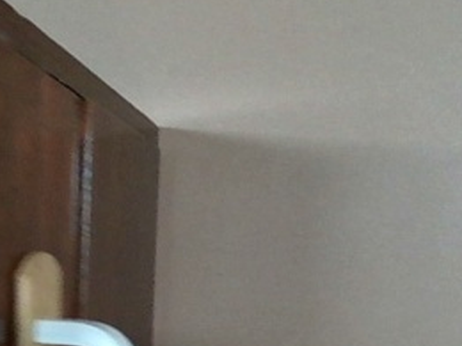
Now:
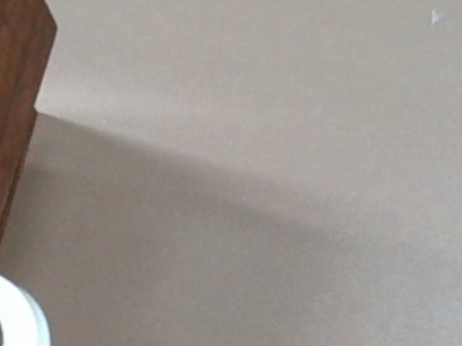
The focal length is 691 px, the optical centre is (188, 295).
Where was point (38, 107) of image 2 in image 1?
[157, 123]
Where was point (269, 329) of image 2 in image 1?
[403, 279]
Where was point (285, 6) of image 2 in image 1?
out of view
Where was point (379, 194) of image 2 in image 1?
out of view
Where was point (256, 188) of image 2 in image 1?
[369, 158]
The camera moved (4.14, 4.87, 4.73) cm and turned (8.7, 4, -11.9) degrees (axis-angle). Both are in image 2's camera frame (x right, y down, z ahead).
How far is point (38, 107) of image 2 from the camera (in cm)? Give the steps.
In image 1: (157, 123)
Lens distortion: small
Corrected for the turn = (157, 123) rotated by (-8.7, -4, 11.9) degrees = (135, 222)
Shift in y = 222 − 107 = 115 px
Pixels from centre = 222 − 295 = -73 px
Depth = (focal length × move down − pixels from centre × move ahead) / shift = (691 × 4.87 − (-73) × 4.73) / 115 = (3365.17 − (-345.29)) / 115 = 3710.46 / 115 = 32.3 cm
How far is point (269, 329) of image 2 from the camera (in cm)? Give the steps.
In image 1: (403, 279)
Lens distortion: small
Corrected for the turn = (403, 279) rotated by (-8.7, -4, 11.9) degrees = (342, 423)
Shift in y = 423 − 329 = 94 px
Pixels from centre = 423 − 295 = 128 px
Depth = (focal length × move down − pixels from centre × move ahead) / shift = (691 × 4.87 − 128 × 4.73) / 94 = (3365.17 − 605.44) / 94 = 2759.73 / 94 = 29.4 cm
